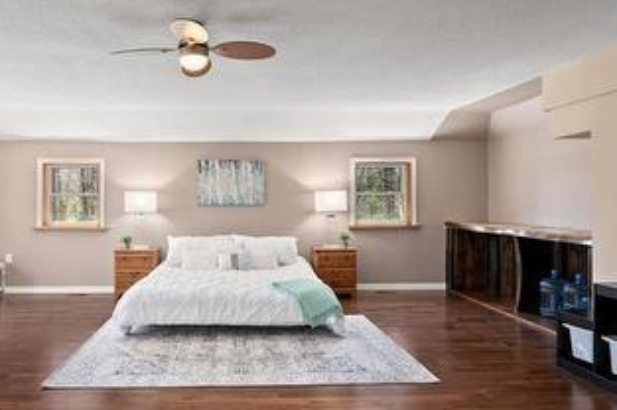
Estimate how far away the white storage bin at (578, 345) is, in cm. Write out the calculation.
Edges: (563, 323), (592, 363)
Real size: about 35.1 cm
Size in the image = sqrt((592 - 563)^2 + (363 - 323)^2) = 49 px
Focal length: about 470 px
Depth = focal length * real size / size in the image = 470 * 35.1 / 49 = 336.7 cm
